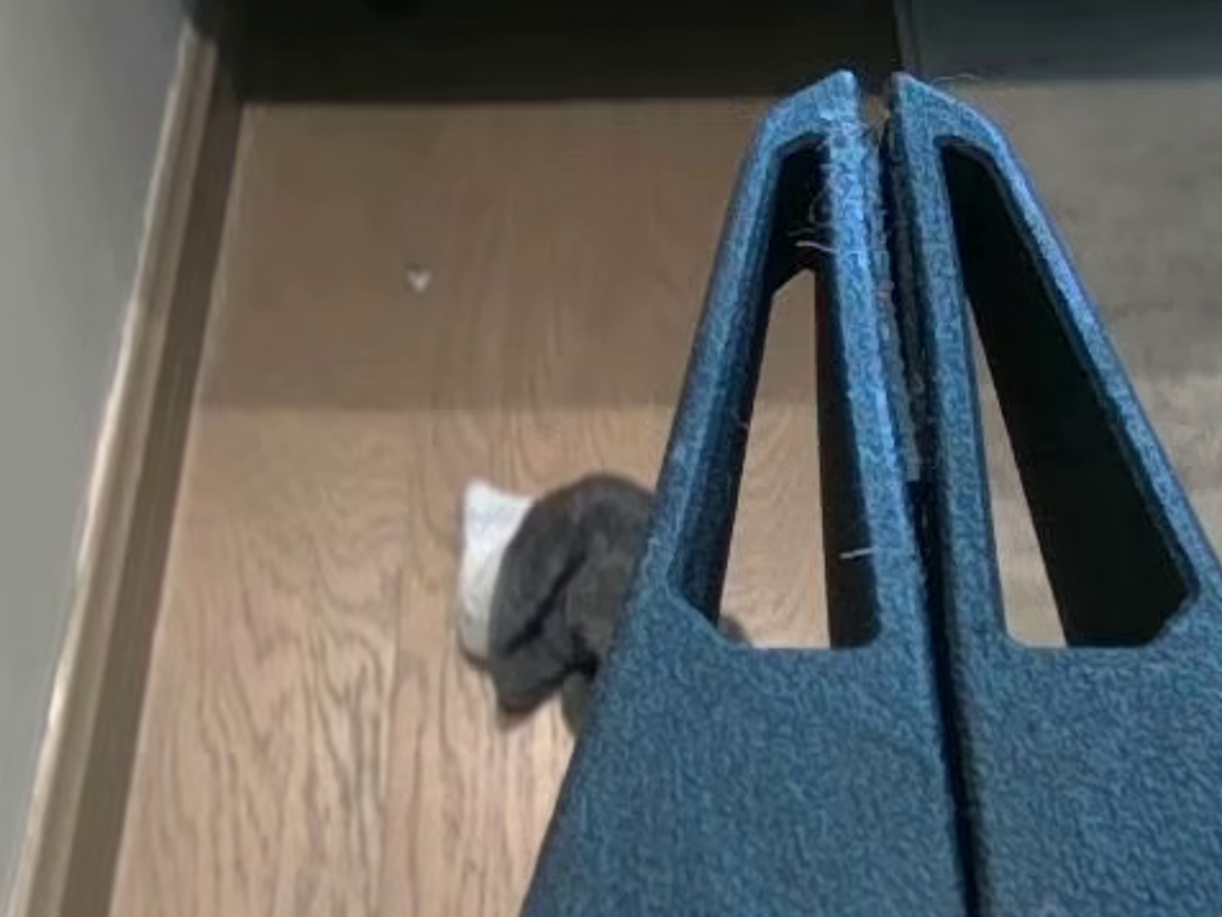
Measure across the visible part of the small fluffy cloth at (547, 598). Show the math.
Real span ≈ 10.4 cm
Edge pixels: (535, 708), (561, 487)
Span in the image = √((561 − 535)² + (708 − 487)²) = 223 px
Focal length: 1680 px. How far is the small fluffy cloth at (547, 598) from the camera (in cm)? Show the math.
Distance from the camera = focal length × real span ÷ span in the image = 1680 × 10.4 ÷ 223 = 78.3 cm
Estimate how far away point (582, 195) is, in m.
0.963
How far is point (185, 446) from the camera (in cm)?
86.1
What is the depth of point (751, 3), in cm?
105.2
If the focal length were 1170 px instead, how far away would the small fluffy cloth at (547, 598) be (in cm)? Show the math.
Distance from the camera = focal length × real span ÷ span in the image = 1170 × 10.4 ÷ 223 = 54.6 cm
